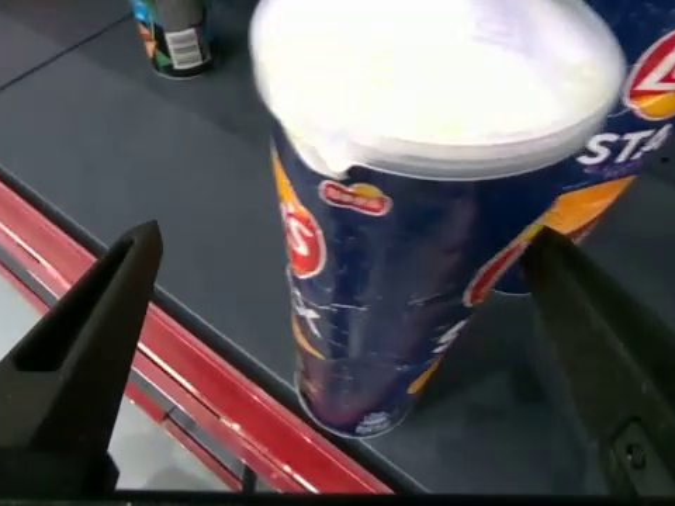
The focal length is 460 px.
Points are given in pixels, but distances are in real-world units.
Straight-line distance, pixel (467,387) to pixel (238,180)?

210 millimeters

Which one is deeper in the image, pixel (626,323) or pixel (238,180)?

Pixel (238,180)

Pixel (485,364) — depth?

260 millimeters

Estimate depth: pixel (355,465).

233 millimeters

